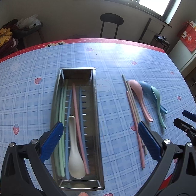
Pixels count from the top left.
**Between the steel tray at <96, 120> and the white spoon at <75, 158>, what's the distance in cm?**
Close to 9 cm.

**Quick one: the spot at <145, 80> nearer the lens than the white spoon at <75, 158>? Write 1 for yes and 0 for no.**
0

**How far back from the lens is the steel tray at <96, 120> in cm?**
That's 18 cm.

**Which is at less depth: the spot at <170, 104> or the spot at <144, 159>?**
The spot at <144, 159> is closer to the camera.

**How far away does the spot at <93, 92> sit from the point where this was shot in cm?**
The depth is 20 cm.

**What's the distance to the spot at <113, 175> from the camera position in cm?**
About 16 cm from the camera.

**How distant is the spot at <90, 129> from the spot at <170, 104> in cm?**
Roughly 31 cm in a straight line.

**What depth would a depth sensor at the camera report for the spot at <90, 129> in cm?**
It's roughly 21 cm from the lens.

